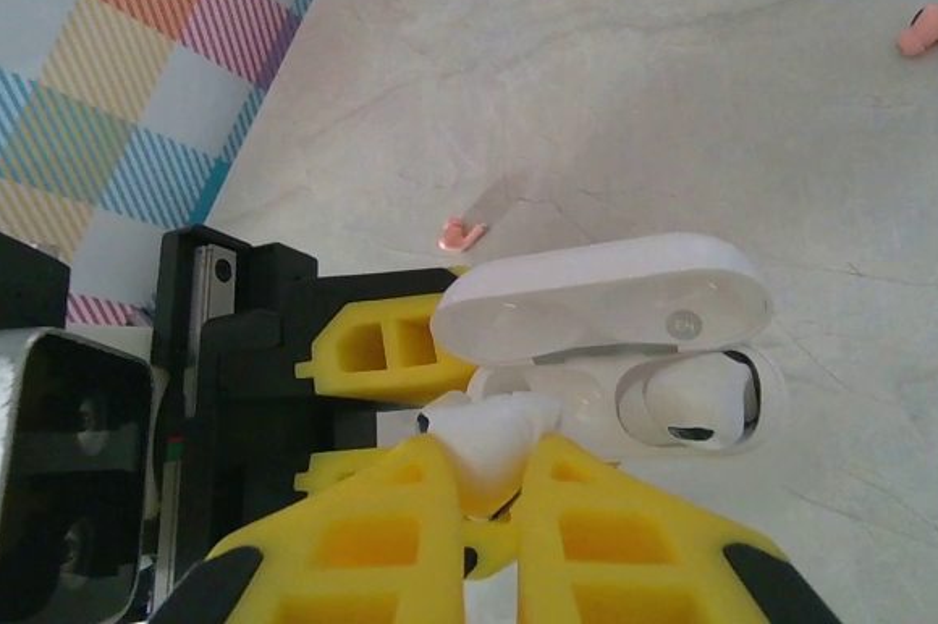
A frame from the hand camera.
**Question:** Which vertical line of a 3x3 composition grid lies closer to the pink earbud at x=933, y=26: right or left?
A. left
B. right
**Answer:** B.

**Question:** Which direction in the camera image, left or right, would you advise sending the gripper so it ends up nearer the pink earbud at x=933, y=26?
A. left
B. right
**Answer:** B.

